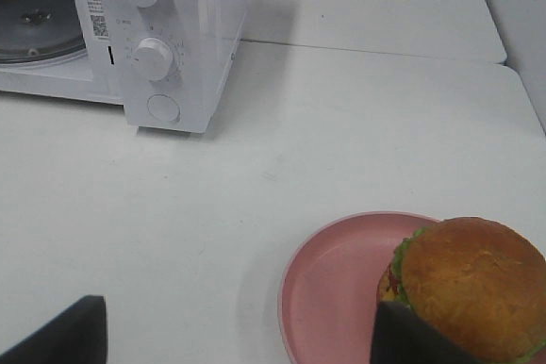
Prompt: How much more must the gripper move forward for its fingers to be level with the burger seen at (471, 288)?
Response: 16.9 cm.

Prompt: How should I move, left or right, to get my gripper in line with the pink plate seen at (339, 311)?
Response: Right.

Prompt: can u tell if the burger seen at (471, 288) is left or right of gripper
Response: Right.

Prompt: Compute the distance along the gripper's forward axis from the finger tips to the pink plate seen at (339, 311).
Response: 23.5 cm.

